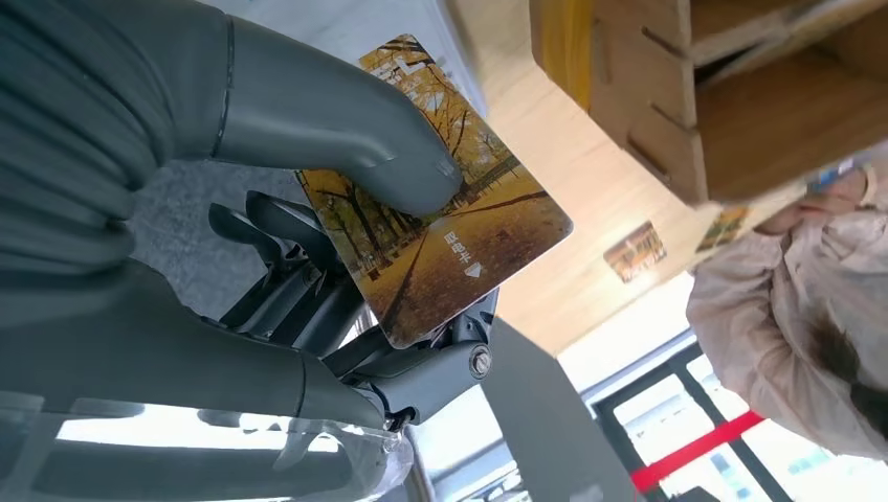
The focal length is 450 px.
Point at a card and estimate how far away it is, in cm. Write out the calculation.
Position in the image: (634, 255)
Opposite edges: (614, 269), (657, 237)
Apparent size = √((657 − 614)² + (269 − 237)²) = 54 px
Actual size ≈ 5.0 cm
Distance from the camera = focal length × actual size ÷ apparent size = 450 × 5.0 ÷ 54 = 41.7 cm
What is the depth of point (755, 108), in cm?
18.0
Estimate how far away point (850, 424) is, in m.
0.60
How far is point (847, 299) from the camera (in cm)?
62.0
